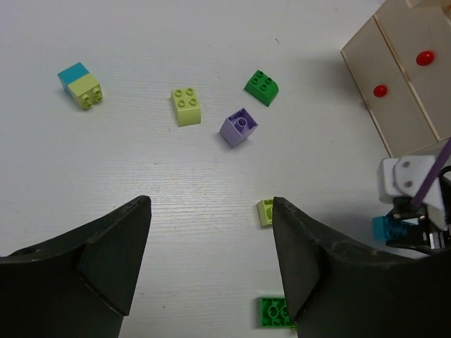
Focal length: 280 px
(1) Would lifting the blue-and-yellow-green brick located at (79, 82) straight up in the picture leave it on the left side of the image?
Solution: Yes.
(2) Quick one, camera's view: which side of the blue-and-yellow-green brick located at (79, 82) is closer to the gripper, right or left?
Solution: Right.
